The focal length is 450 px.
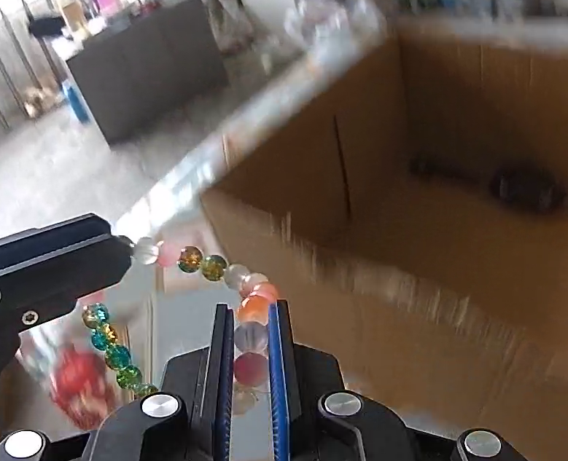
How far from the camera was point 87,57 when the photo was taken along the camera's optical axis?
1325 millimetres

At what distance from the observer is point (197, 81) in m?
1.642

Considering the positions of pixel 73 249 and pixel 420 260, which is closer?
pixel 73 249

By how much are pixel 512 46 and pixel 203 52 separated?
1524mm

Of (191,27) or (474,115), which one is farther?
(191,27)

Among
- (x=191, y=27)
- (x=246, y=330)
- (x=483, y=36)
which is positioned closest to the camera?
(x=246, y=330)

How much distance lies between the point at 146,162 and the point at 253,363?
4.656ft

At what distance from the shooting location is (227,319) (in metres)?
0.106

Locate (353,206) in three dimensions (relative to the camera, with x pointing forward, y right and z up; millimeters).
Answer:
(293, 46, 16)

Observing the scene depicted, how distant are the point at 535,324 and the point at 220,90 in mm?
1658

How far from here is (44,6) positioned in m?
2.062

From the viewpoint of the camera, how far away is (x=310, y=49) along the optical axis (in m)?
1.690

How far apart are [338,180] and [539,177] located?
0.140 metres

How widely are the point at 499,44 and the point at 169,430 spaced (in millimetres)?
287

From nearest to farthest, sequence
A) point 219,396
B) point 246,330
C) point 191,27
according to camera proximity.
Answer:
point 219,396
point 246,330
point 191,27

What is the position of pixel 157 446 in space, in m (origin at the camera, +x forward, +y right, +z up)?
(0.069, -0.021, -0.038)

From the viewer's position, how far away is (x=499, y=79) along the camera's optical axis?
267 millimetres

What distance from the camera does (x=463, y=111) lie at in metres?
0.301

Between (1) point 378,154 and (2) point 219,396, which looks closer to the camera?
(2) point 219,396

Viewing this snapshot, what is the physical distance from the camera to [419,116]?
12.65 inches

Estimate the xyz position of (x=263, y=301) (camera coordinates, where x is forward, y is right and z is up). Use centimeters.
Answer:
(11.3, -0.5, -1.8)

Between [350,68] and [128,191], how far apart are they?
3.951 ft

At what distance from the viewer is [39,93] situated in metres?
2.088
